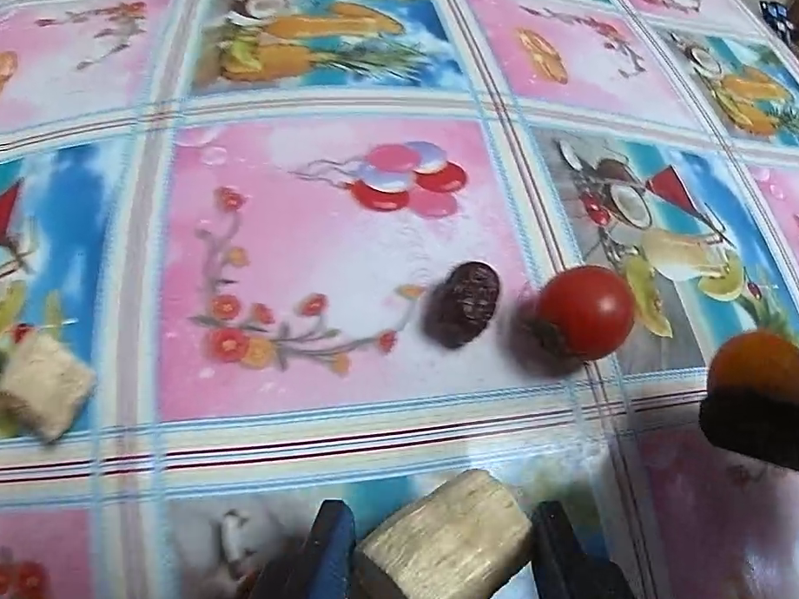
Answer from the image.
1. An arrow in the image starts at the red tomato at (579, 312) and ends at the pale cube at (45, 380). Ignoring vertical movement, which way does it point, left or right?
Left.
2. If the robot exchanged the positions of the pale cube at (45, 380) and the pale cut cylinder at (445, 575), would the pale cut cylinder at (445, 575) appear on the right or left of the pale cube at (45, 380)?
Left.
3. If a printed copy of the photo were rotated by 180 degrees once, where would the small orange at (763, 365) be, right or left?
Left.
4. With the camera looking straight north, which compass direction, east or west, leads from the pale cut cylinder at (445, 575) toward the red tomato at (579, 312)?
East.
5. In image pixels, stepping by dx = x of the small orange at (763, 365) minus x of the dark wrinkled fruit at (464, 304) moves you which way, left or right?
Right.
